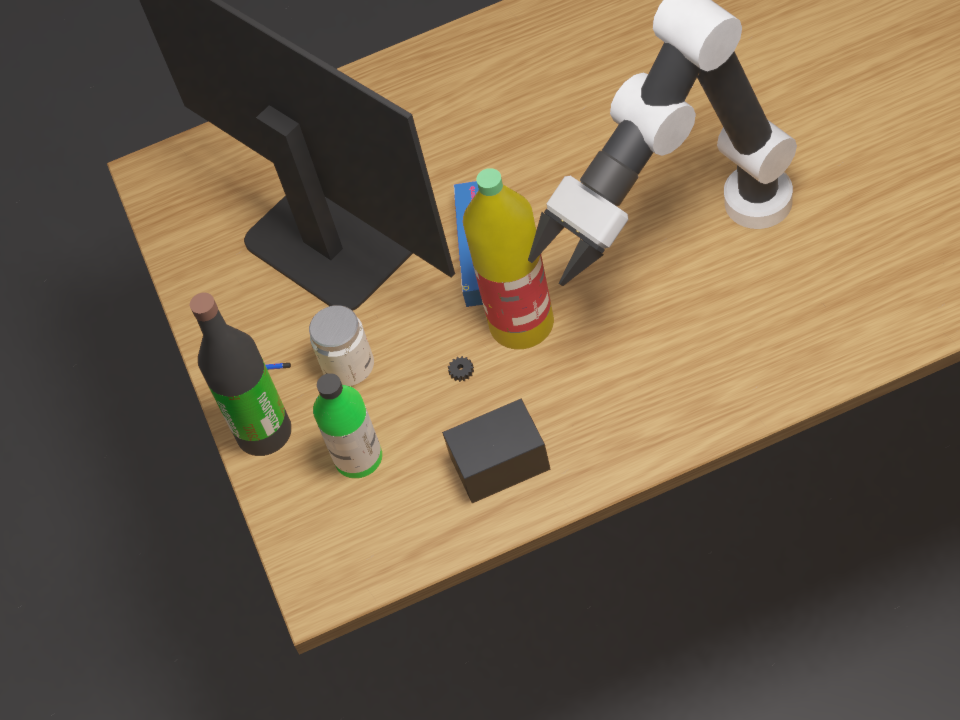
The camera sees the gear located at (464, 368) at a depth of 2.40 m.
The distance between the lens and pixel (551, 481) is 2.30 m.
The photo places the bottle located at (507, 264) at a depth of 2.25 m.
